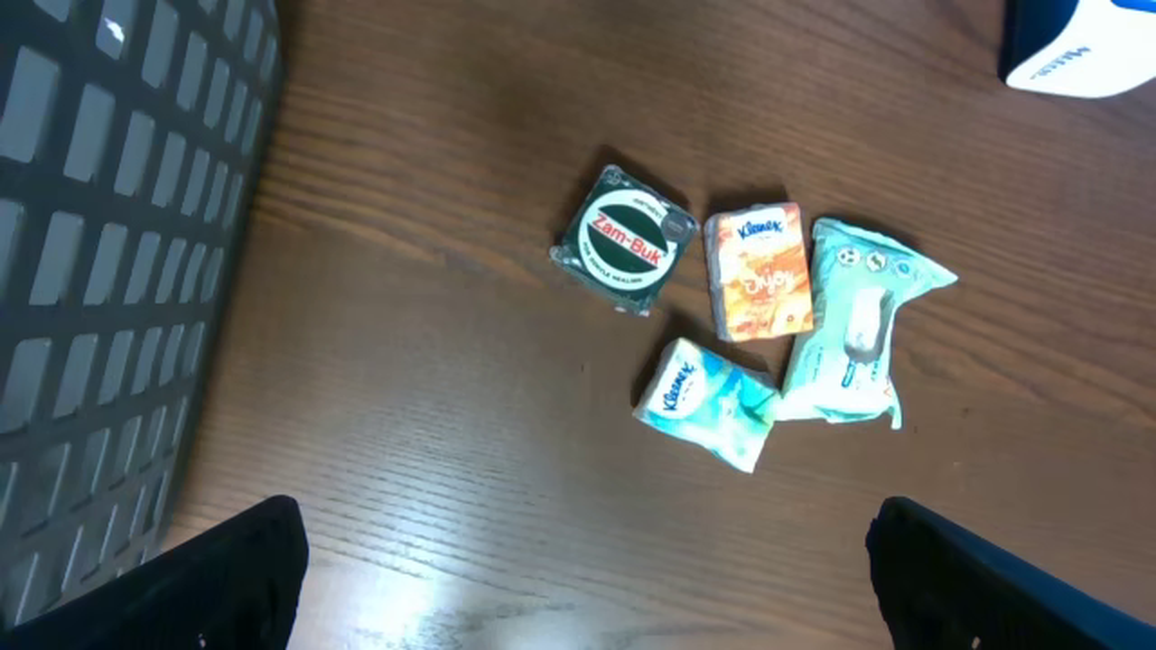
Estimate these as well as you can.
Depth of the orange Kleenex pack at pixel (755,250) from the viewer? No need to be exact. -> approx. 328 millimetres
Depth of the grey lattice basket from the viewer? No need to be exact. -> approx. 178 millimetres
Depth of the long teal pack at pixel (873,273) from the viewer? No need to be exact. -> approx. 335 millimetres
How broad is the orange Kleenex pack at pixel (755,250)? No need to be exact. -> approx. 54 millimetres
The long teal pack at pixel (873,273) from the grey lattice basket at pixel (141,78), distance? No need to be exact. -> approx. 344 millimetres
